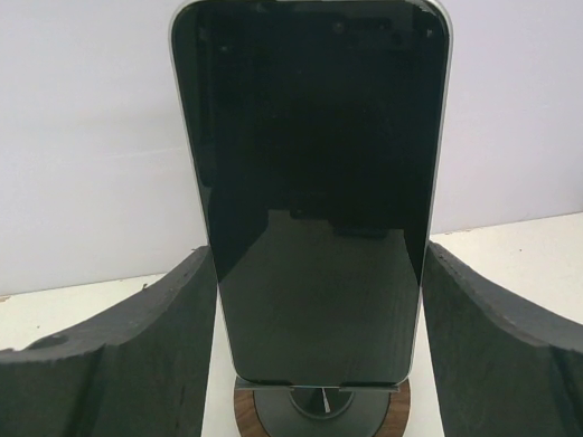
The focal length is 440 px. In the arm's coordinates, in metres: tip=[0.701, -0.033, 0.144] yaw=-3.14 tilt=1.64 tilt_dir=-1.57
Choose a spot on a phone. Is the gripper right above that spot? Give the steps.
Phone: pixel (311, 93)
Where the gripper would land: (322, 256)
Gap right in the picture ≈ -0.001 m
Gap up in the picture ≈ 0.001 m
Picture right, in the arm's axes = (cos(yaw), sin(yaw)) = (cos(-3.14), sin(-3.14)) = (-1.000, -0.002)
Picture up, in the arm's axes = (-sin(yaw), cos(yaw)) = (0.002, -1.000)
Move = gap right * picture right + gap up * picture up = -0.001 * (-1.000, -0.002) + 0.001 * (0.002, -1.000) = (0.001, -0.001) m
Target = tip + move = (0.701, -0.033) + (0.001, -0.001) = (0.702, -0.034) m
Length of the move = sqrt(0.001^2 + (-0.001)^2) = 0.001 m
Lined up (within 0.02 m)? 0.001 < 0.02, so yes
